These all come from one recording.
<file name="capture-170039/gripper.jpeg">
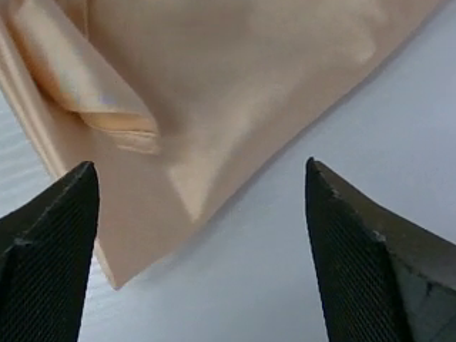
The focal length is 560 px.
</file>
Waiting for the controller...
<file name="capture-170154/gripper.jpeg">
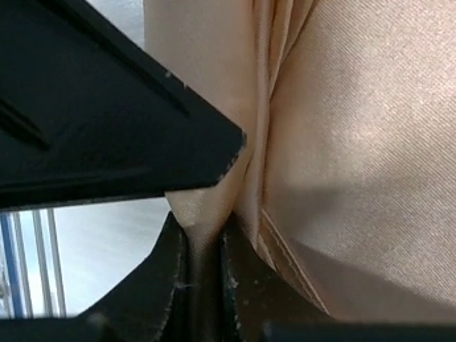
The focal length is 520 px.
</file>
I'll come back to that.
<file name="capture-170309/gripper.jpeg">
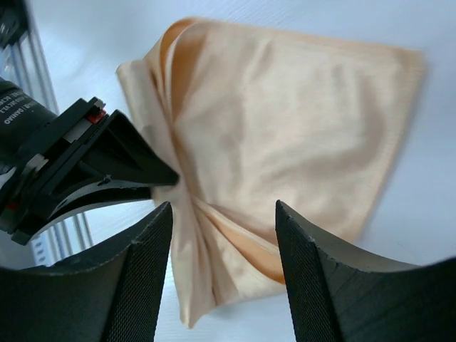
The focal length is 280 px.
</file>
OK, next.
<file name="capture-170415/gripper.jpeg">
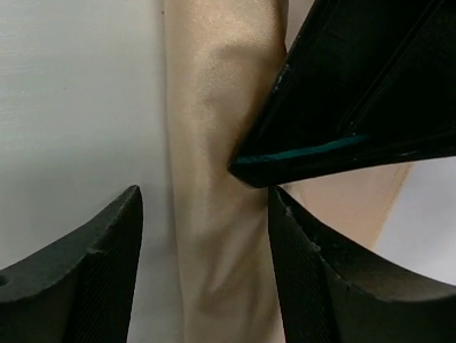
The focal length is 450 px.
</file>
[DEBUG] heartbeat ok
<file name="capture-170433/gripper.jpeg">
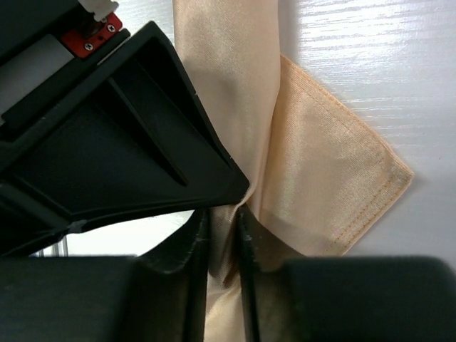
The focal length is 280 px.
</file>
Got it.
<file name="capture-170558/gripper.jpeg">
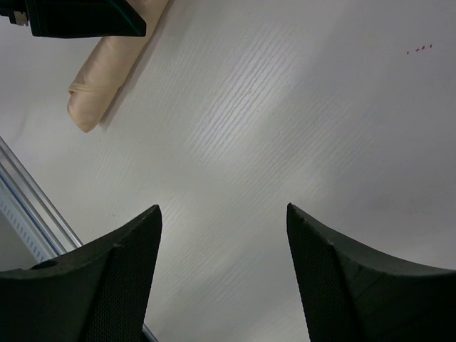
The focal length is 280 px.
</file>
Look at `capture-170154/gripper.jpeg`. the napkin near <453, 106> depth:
10.2 cm
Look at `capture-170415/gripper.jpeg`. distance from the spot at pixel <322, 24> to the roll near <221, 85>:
3.6 cm
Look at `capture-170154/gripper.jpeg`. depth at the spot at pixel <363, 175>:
11.9 cm
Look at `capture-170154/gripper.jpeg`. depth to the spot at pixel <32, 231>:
27.9 cm
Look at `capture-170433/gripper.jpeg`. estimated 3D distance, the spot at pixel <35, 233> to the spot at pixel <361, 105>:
12.3 cm
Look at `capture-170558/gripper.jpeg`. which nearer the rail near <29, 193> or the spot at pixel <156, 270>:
the spot at pixel <156, 270>
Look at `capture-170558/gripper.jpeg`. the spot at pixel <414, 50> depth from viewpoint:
17.8 cm
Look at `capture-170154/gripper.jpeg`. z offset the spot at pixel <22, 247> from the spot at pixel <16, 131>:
20.7 cm
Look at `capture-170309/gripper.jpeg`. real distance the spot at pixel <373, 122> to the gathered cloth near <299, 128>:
5.2 cm
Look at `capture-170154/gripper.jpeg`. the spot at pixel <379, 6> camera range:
10.9 cm
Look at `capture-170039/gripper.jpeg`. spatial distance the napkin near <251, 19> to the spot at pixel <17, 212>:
15.4 cm
